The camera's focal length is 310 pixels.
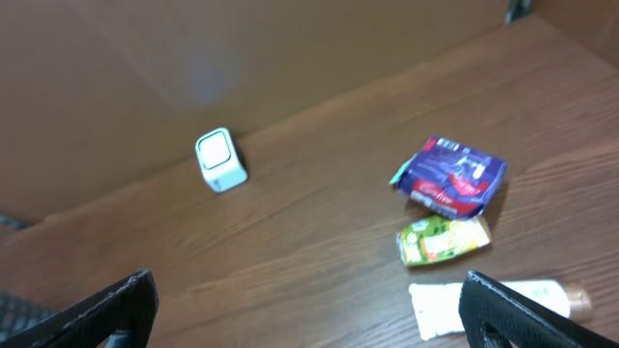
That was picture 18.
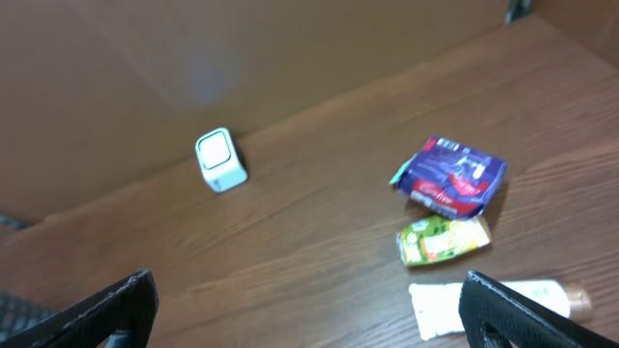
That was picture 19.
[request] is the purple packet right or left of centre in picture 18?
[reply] Right.
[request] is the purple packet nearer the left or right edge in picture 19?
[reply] Right.
